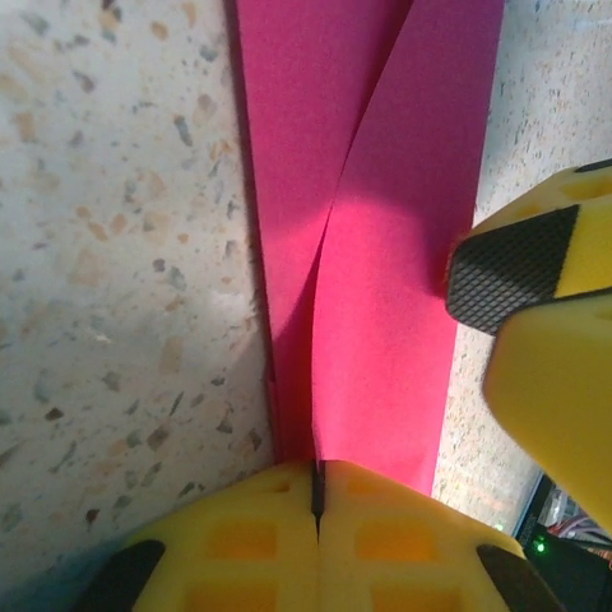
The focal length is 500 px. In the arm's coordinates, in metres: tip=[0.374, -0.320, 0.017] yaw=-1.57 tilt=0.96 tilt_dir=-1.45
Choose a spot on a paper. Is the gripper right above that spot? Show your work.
Paper: at (367, 160)
Where the gripper would land: (292, 474)
Error right in the picture: about 0.017 m
Error up in the picture: about 0.058 m
Picture right, in the arm's axes = (cos(yaw), sin(yaw)) = (cos(-1.57), sin(-1.57)) = (0.001, -1.000)
Picture up, in the arm's axes = (-sin(yaw), cos(yaw)) = (1.000, 0.001)
Move = error right * picture right + error up * picture up = 0.017 * (0.001, -1.000) + 0.058 * (1.000, 0.001) = (0.058, -0.017) m
New position = tip + move = (0.374, -0.320) + (0.058, -0.017) = (0.432, -0.337) m
Length of the move = sqrt(0.058^2 + (-0.017)^2) = 0.060 m
Lined up (within 0.02 m)? 0.060 >= 0.02, so no
